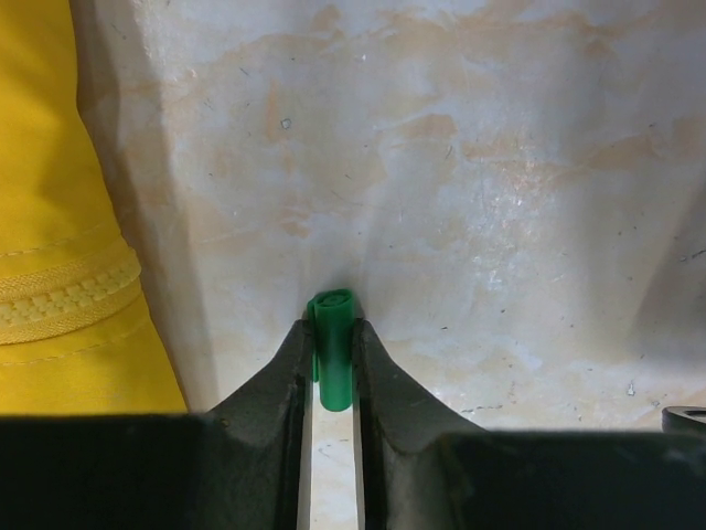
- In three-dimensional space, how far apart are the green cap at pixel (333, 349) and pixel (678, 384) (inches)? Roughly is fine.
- 5 inches
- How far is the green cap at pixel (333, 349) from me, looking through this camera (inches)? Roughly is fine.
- 6 inches
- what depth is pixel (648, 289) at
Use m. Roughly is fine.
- 0.14 metres
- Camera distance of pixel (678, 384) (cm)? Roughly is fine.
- 16 centimetres
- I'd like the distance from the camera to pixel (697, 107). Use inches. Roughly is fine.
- 5 inches
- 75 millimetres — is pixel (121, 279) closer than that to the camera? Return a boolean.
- false
